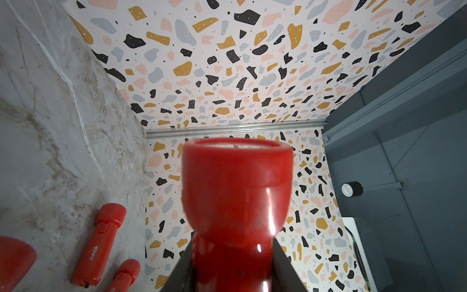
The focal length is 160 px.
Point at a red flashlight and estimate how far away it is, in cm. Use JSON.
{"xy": [112, 212], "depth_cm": 31.1}
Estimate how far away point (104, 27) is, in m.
0.342
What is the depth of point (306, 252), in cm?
75.5
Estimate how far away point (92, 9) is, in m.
0.311
